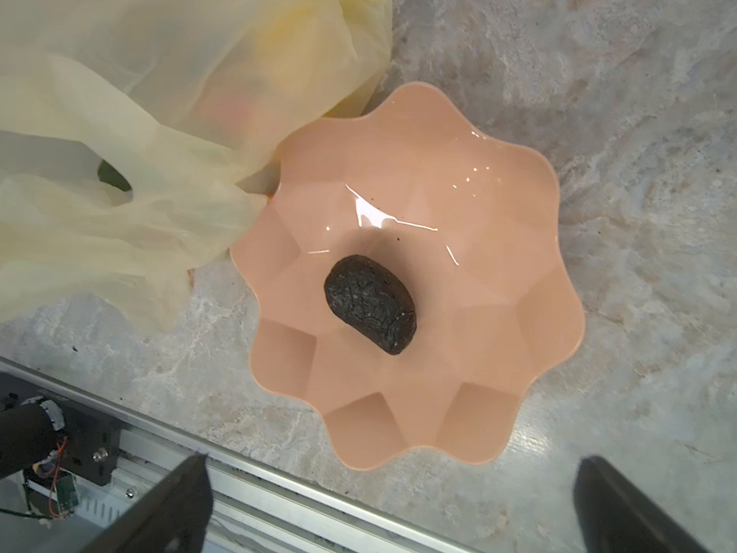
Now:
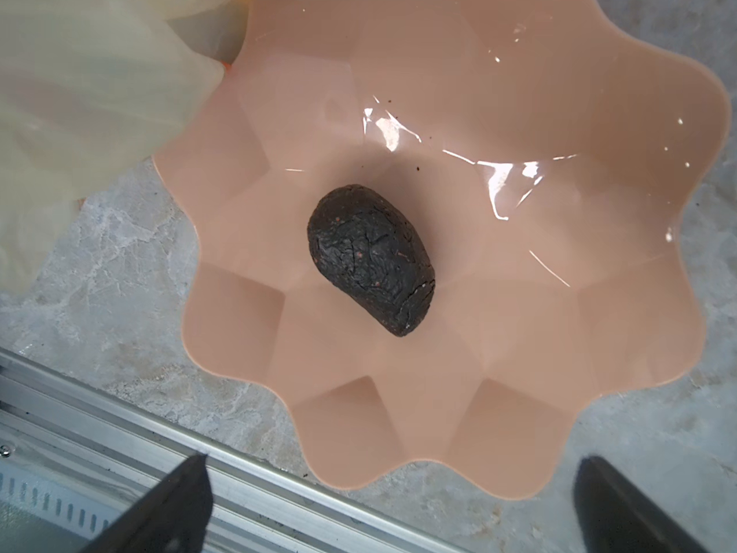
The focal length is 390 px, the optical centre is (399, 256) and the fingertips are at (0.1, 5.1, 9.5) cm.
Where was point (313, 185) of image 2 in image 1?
[329, 258]
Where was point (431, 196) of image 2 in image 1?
[410, 256]
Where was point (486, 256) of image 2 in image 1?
[452, 291]
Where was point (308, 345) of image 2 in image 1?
[335, 372]
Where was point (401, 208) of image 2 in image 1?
[387, 265]
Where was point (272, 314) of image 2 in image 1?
[309, 351]
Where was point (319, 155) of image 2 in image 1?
[332, 240]
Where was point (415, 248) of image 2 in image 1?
[394, 289]
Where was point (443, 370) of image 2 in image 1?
[430, 379]
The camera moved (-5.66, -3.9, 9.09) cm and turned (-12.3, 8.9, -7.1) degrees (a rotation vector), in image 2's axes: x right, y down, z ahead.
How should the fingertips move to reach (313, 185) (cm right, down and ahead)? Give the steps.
Match in image 1: (329, 258)
Lens distortion: small
Without the rotation = (329, 258) rotated by (12.3, -8.9, 7.1) degrees = (267, 158)
Parallax in x = 267 − 313 = -46 px
Pixels from centre = 267 − 399 = -132 px
Depth = (focal length × move right − pixels from centre × move ahead) / parallax = (390 × (-5.66) − (-132) × 9.09) / (-46) = (-2207.4 − (-1199.88)) / (-46) = -1007.52 / (-46) = 21.9 cm
Right of the camera ≈ -4.9 cm
Down from the camera ≈ -3.8 cm
From the fingertips = (right, down, depth) − fingertips = (-4.9, -3.8, 21.9) − (0.1, 5.1, 9.5) = (-5.0, -8.9, 12.4) cm
Would the fingertips close on that exact spot? no
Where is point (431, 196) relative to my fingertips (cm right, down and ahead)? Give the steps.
Match in image 1: (410, 256)
Lens distortion: small
Without the rotation = (410, 256) rotated by (12.3, -8.9, 7.1) degrees = (354, 168)
Parallax in x = 354 − 431 = -77 px
Pixels from centre = 354 − 399 = -45 px
Depth = (focal length × move right − pixels from centre × move ahead) / parallax = (390 × (-5.66) − (-45) × 9.09) / (-77) = (-2207.4 − (-409.05)) / (-77) = -1798.35 / (-77) = 23.4 cm
Right of the camera ≈ 1.9 cm
Down from the camera ≈ -3.4 cm
From the fingertips = (right, down, depth) − fingertips = (1.9, -3.4, 23.4) − (0.1, 5.1, 9.5) = (1.8, -8.5, 13.9) cm
Would the fingertips close on that exact spot? no
